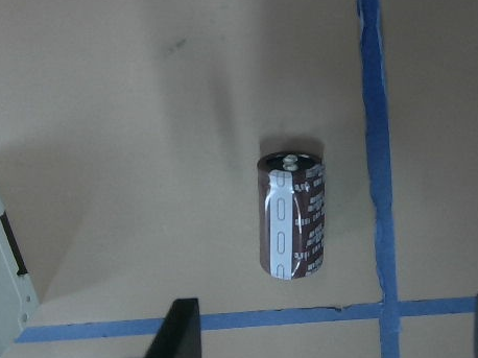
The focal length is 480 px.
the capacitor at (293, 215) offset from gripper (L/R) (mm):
left by 13
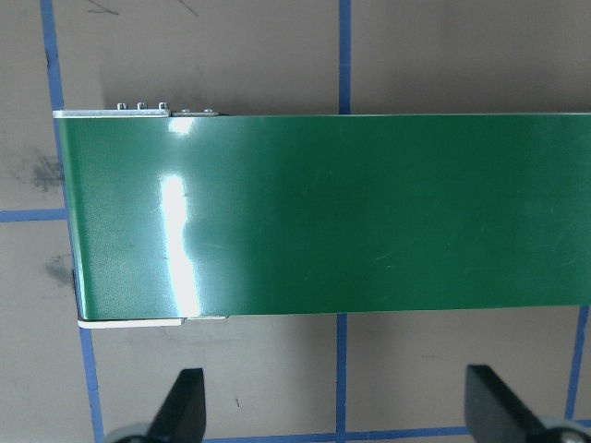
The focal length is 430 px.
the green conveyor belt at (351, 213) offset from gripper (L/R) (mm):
right by 28
